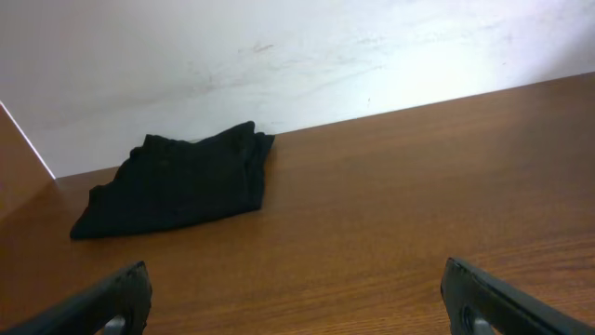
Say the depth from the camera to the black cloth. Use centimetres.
50.0 cm

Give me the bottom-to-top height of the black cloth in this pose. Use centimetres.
4.3 cm

